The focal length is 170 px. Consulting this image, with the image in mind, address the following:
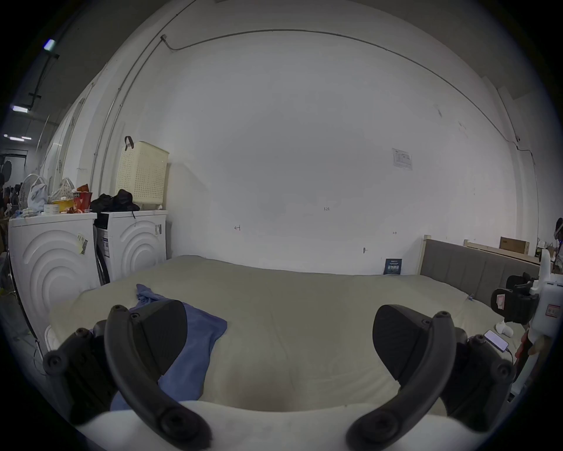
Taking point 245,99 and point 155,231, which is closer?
point 155,231

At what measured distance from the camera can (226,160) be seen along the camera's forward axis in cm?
118.6

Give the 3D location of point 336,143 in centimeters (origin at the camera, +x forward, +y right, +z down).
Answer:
(113.8, 41.8, -64.0)

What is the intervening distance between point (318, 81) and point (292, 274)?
5.379 feet

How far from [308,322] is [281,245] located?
70.0 cm

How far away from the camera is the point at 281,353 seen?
38.6 centimetres

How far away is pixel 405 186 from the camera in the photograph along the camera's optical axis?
3.697ft

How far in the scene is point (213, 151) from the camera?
1.186m

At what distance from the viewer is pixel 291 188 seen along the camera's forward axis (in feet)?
3.863

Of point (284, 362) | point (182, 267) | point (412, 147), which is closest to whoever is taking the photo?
point (284, 362)

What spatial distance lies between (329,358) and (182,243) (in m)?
1.343

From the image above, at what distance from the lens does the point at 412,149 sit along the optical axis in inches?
43.19

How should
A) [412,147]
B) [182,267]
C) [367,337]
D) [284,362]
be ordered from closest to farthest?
[284,362], [367,337], [182,267], [412,147]

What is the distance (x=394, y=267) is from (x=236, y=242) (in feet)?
4.283

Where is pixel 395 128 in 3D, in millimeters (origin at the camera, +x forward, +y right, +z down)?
(1093, 1017, -876)

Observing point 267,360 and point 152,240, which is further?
point 152,240

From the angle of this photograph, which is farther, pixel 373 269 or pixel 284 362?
pixel 373 269

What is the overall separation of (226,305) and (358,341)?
0.514 m

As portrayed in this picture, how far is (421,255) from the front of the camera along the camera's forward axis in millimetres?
1100

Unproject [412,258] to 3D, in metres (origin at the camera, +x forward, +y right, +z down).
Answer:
(1.157, 1.147, 0.282)

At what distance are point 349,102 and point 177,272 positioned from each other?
1.818 metres

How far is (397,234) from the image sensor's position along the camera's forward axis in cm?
115.6

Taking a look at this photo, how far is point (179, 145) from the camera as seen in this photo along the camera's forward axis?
1.196 m
